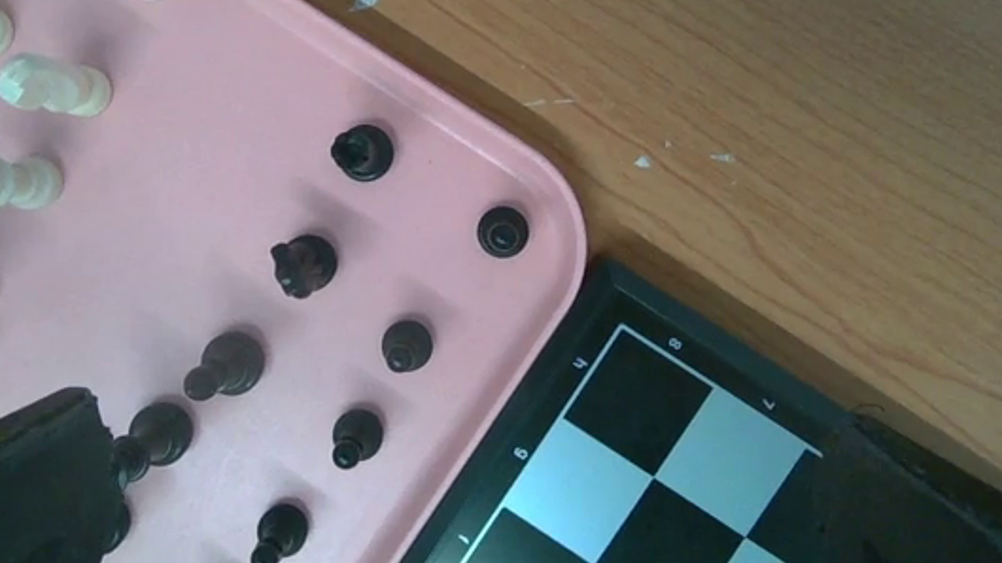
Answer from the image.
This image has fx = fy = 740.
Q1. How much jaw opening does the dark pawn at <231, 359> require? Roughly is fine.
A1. It's about 2 cm across.

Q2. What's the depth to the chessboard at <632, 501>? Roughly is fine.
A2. About 22 cm from the camera.

